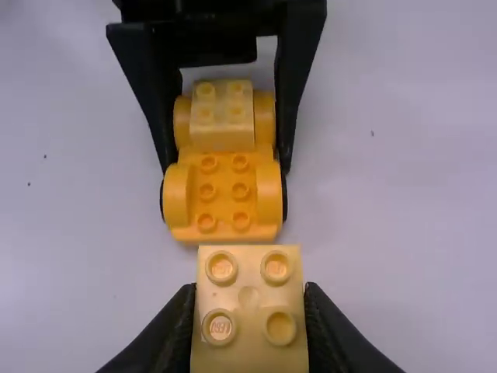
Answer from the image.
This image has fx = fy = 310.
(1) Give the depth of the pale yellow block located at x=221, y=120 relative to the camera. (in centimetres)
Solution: 15.1
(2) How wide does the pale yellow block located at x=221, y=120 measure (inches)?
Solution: 1.2
